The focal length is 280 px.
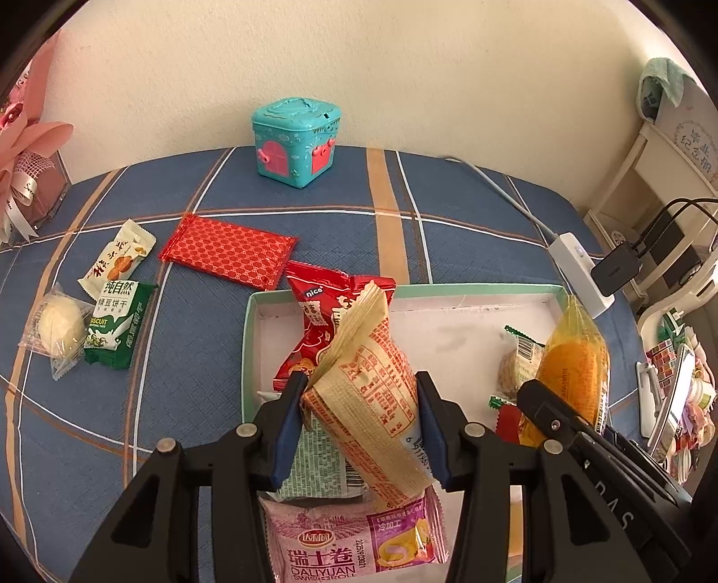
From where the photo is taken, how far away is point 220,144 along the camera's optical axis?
12.24 inches

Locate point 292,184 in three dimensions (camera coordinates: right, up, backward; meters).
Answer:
(-0.072, 0.137, -0.276)

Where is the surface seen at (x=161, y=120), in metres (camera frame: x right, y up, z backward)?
(-0.284, 0.272, -0.250)

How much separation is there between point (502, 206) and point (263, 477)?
1.286 ft

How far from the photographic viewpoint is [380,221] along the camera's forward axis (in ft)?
0.853

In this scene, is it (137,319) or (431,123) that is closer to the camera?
(137,319)

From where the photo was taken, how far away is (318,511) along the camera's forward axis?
0.390 ft

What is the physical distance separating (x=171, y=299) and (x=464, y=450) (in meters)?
0.230

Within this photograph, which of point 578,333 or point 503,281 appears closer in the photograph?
point 578,333

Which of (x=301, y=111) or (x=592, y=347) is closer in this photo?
(x=592, y=347)

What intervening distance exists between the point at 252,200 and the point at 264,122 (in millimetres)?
85

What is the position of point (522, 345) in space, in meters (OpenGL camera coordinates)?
(0.132, -0.030, -0.193)

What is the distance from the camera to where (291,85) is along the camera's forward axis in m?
0.259

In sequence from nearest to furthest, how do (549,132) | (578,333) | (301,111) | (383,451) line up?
(383,451) → (578,333) → (301,111) → (549,132)

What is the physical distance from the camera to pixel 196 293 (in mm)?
199

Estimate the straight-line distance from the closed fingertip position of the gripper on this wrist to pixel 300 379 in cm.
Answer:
3.6

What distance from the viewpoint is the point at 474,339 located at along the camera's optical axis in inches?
8.42

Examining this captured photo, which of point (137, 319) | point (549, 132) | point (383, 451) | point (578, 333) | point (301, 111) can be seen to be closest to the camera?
point (383, 451)

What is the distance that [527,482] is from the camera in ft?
0.200

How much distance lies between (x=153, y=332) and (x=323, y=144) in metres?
0.247

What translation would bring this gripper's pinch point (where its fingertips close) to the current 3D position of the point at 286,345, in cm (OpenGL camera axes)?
(-5.0, 0.9, -5.8)

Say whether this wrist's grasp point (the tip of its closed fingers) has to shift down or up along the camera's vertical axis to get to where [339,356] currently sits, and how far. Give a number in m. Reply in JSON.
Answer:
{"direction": "up", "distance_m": 0.018}

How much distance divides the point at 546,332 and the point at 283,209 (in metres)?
0.293

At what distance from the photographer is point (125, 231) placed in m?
0.200

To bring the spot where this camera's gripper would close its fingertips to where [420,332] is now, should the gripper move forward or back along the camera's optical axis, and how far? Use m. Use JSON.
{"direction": "forward", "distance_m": 0.079}

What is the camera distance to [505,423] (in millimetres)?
164
